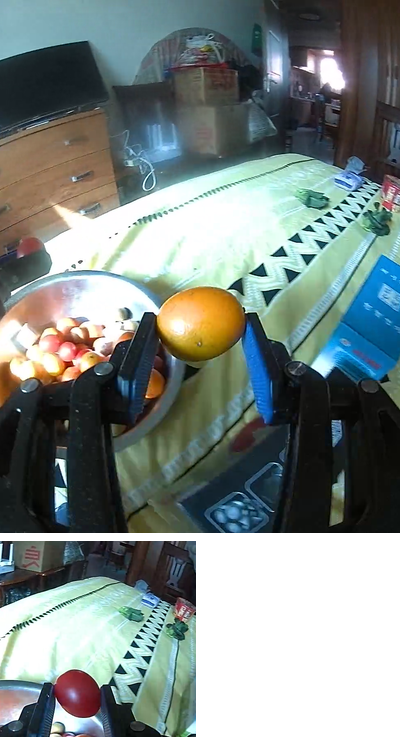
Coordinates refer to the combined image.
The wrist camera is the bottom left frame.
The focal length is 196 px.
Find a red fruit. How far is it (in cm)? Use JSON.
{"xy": [77, 697], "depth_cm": 10.6}
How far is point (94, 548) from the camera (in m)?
4.653
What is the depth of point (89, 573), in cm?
338.0
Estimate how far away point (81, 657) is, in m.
0.517
